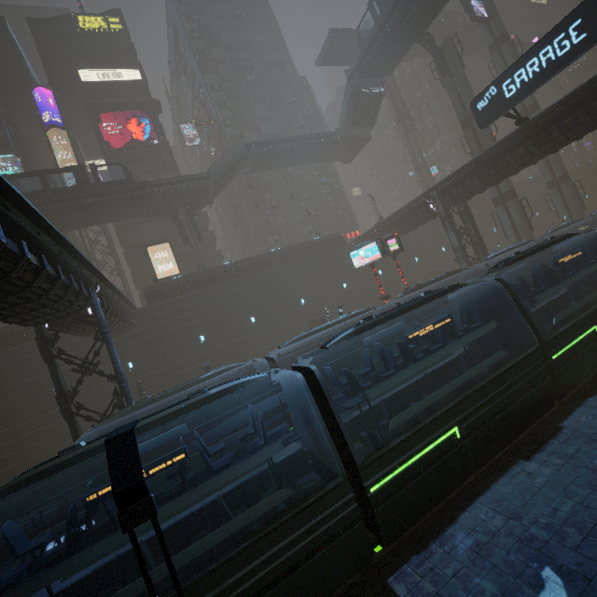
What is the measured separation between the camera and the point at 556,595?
5.27 m

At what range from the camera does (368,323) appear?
9445 mm

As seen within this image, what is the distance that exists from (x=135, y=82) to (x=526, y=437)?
57433mm

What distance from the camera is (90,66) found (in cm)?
4097

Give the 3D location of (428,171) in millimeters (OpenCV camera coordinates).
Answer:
(21497, -21035, 49312)

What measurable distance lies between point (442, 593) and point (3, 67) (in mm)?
61336

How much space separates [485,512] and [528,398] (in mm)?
4332

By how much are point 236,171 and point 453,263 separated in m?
33.1

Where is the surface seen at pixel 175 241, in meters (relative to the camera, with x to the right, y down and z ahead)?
(-16.78, -7.85, 40.84)

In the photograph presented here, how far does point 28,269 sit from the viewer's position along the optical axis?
9492 mm

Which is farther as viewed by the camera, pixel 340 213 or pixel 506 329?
pixel 340 213

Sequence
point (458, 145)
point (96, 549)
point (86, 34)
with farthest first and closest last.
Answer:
1. point (458, 145)
2. point (86, 34)
3. point (96, 549)

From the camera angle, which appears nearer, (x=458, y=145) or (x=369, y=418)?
(x=369, y=418)

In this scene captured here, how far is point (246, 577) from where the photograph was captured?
6.12m

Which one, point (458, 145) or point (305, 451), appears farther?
point (458, 145)

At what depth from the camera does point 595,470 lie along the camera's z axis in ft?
24.3

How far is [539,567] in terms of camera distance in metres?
5.79

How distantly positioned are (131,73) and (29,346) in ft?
131

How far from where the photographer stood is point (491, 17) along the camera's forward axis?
114ft

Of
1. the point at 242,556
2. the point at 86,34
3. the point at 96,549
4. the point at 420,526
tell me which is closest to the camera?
the point at 96,549

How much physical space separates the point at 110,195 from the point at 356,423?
32.0 m

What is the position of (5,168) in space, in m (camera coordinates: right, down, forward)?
(-33.54, -14.88, 34.12)

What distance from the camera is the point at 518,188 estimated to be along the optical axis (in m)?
52.8
